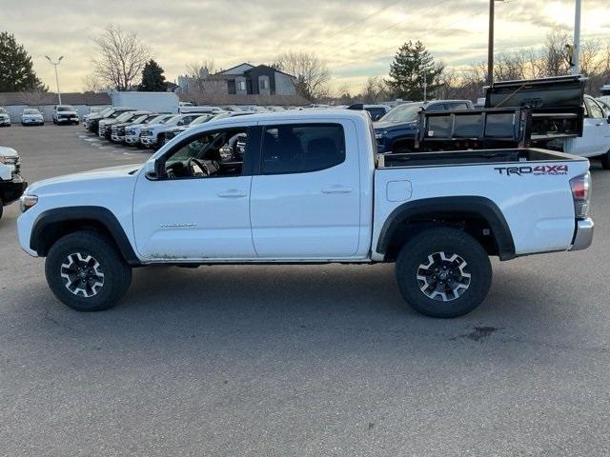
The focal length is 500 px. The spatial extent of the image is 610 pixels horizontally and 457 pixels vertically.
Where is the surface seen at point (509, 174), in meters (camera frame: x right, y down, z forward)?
(1.73, -0.46, 4.24)

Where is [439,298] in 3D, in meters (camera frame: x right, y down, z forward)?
(1.21, 0.63, 4.48)

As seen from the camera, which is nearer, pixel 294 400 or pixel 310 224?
pixel 294 400

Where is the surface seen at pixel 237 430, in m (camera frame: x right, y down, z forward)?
(-0.40, 1.21, 3.00)

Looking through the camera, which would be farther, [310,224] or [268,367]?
[310,224]

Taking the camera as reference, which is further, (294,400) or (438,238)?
(438,238)

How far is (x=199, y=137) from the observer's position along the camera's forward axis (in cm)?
486

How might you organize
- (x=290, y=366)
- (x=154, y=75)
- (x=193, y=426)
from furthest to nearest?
(x=154, y=75)
(x=290, y=366)
(x=193, y=426)

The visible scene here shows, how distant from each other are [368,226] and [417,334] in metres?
1.02

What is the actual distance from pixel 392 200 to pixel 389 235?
0.31 metres

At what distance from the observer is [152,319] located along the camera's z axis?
4746 mm

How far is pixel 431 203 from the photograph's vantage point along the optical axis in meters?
4.30

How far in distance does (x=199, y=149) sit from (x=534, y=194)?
328 centimetres

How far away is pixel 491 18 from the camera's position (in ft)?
88.7

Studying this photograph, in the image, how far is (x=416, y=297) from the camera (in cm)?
449

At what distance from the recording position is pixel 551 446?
109 inches

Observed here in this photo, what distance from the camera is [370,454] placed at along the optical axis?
9.05ft

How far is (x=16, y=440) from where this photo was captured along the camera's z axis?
9.71 ft

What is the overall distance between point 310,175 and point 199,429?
92.4 inches

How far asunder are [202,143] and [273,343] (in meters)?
2.25

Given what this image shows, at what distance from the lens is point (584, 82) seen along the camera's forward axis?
10.4 meters

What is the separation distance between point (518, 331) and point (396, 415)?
170cm

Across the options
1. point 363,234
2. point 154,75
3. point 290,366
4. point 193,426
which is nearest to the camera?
point 193,426
